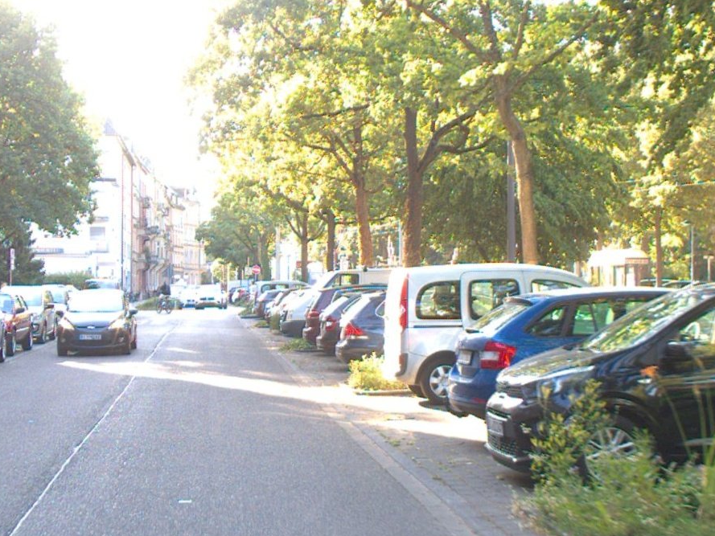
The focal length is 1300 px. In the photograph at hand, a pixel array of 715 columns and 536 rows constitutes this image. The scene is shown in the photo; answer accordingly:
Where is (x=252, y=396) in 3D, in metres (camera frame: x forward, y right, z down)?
(18.95, -1.55, 1.80)

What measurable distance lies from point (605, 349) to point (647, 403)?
55 cm

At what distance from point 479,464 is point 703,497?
3.40 meters

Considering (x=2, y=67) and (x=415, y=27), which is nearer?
(x=415, y=27)

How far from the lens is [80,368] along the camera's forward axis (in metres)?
24.8

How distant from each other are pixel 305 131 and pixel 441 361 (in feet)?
67.3

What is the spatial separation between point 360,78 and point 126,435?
537 inches

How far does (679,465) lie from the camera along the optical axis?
28.4 feet

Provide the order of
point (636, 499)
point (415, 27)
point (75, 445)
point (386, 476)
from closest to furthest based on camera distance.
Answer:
1. point (636, 499)
2. point (386, 476)
3. point (75, 445)
4. point (415, 27)

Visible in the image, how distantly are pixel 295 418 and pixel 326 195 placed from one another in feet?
104

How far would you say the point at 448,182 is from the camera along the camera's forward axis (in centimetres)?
5073

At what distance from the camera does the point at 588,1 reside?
17939mm

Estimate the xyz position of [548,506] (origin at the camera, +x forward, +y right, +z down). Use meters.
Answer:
(8.47, 1.22, 1.46)

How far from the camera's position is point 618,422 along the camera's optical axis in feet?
31.7

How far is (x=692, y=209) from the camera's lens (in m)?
69.7

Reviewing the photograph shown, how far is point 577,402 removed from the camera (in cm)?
903

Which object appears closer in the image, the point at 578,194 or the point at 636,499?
the point at 636,499

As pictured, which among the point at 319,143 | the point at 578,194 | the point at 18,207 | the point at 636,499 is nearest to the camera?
the point at 636,499

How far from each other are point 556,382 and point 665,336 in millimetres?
886

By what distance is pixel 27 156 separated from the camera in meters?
54.4

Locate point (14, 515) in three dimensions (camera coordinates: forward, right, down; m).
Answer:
(8.71, -2.34, 1.61)

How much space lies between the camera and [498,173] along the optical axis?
47.2 meters

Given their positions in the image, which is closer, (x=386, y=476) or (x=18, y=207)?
(x=386, y=476)
